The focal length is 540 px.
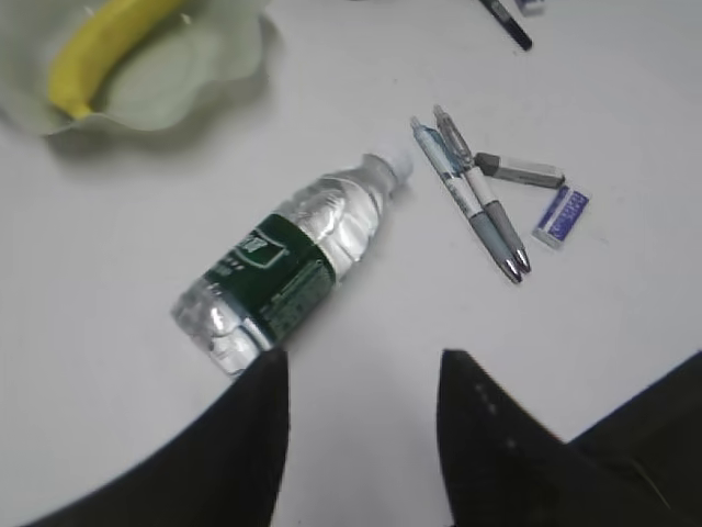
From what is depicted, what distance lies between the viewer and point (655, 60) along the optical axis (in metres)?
0.466

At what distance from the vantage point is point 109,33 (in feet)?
1.284

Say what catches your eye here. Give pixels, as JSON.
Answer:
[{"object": "water bottle", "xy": [289, 265]}]

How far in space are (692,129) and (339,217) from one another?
30.9 cm

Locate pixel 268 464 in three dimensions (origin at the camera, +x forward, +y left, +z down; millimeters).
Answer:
(98, 15, 40)

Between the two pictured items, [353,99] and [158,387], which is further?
[353,99]

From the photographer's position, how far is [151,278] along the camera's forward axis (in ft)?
1.167

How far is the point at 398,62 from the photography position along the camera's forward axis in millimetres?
452

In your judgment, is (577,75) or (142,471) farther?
(577,75)

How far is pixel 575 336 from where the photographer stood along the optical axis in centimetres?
35.4

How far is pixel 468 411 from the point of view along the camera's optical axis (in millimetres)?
93

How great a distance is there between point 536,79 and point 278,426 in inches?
16.54

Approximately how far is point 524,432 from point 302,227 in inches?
9.27

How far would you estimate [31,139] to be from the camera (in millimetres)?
400

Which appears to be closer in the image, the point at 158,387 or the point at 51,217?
the point at 158,387

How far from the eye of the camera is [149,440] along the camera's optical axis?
312mm

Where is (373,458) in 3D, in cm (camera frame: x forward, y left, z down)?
(31.4, -1.3, 12.5)

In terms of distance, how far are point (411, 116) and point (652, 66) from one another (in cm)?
21.7
